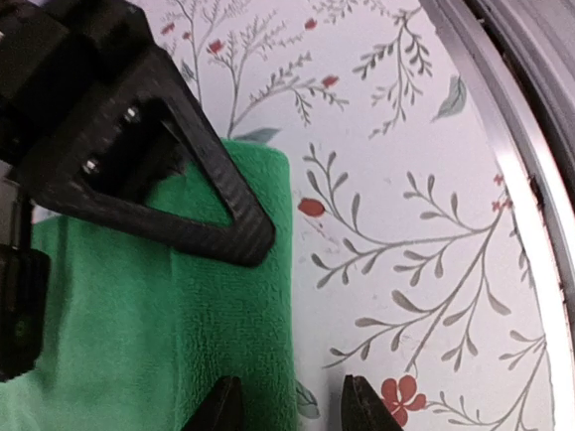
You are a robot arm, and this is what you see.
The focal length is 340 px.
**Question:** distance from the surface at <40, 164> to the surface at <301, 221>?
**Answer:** Around 9.7 cm

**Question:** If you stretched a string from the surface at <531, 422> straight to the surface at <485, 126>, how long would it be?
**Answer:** Around 11.5 cm

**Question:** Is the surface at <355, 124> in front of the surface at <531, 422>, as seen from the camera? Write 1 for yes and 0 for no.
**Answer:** 0

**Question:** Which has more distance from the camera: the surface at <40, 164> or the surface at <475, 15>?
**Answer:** The surface at <475, 15>

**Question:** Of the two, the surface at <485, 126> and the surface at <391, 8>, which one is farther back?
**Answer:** The surface at <391, 8>

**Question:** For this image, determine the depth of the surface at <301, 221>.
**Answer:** Around 13.1 cm

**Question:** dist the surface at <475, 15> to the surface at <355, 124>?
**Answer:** Around 10.1 cm

